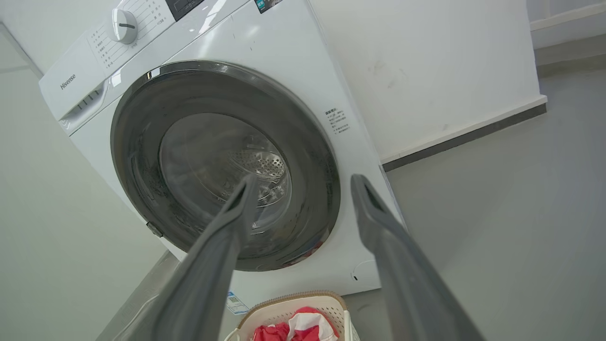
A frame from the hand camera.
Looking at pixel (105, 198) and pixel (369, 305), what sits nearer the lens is pixel (369, 305).
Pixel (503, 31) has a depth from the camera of 79.8 centimeters.
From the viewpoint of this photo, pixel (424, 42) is 84.7 centimeters away.
